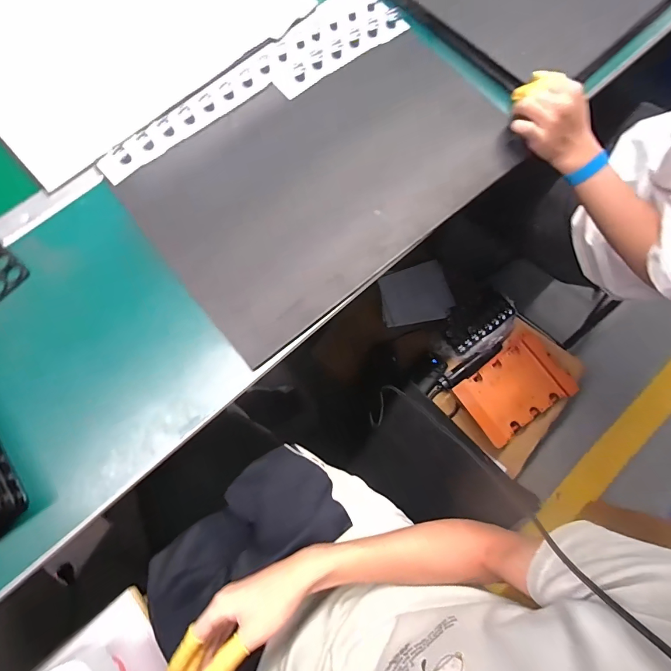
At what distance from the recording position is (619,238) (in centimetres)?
51.6

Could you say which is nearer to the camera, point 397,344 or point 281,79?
point 281,79

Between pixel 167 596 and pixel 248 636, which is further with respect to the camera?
pixel 167 596

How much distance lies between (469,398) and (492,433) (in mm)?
94

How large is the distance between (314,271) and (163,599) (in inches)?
19.68

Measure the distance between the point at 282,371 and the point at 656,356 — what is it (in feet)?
3.310

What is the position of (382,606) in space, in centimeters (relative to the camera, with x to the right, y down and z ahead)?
(5.5, 31.5, 42.9)

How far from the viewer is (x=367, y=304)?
3.281 ft

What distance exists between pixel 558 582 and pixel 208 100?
2.244 feet

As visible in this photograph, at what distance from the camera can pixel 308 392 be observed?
1.073 metres

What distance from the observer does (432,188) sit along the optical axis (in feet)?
1.623

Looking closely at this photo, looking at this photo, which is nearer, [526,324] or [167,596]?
[167,596]

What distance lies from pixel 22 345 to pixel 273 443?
14.85 inches

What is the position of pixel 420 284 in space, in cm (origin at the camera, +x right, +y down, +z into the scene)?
(23.0, -13.7, 99.1)

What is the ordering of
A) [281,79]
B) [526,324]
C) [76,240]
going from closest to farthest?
[76,240] → [281,79] → [526,324]

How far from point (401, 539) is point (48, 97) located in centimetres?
77.8

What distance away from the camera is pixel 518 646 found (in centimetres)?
28.4

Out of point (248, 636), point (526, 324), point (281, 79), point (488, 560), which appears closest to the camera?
point (248, 636)

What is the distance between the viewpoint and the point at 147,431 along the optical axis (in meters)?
0.422

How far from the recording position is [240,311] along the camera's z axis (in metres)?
0.441

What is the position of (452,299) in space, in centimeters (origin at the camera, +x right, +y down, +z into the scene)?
(31.4, -9.8, 98.9)

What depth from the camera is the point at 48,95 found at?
0.539 meters

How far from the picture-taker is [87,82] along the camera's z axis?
553 millimetres
